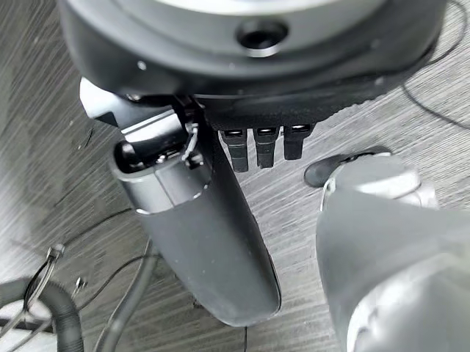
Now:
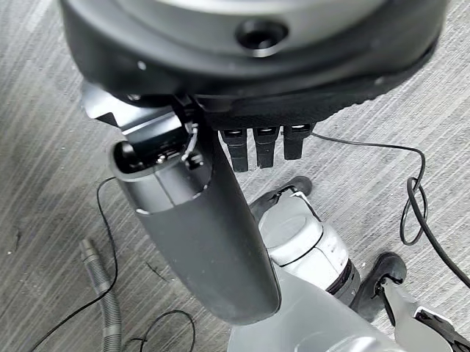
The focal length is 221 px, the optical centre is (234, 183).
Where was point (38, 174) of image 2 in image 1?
hidden
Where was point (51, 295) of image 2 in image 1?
[107, 193]
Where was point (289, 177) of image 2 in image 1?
[369, 145]
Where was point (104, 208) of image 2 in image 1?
hidden
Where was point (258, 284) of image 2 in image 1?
on the gripper
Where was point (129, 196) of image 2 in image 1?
on the gripper
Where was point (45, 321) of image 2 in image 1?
[96, 214]
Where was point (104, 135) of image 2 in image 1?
hidden
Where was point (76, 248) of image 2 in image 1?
hidden
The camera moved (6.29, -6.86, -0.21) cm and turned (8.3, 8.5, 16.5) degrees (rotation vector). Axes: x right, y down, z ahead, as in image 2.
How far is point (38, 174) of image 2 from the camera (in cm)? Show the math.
Same point in image 1: hidden, so can't triangulate
Depth ≈ 67.6 cm
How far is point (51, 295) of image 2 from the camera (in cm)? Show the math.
Same point in image 1: (107, 193)
Lens distortion: small
Without the rotation = (107, 193) rotated by (-8.3, -8.5, -16.5) degrees = (69, 274)
Disparity in y = 274 - 295 = -21 px
Pixels from centre = 274 - 183 = 91 px
Depth = (focal length · move down - pixels from centre · move ahead) / disparity = (221 · (-6.86) - 91 · (-0.21)) / (-21) = (-1516.06 - (-19.11)) / (-21) = -1496.95 / (-21) = 71.3 cm
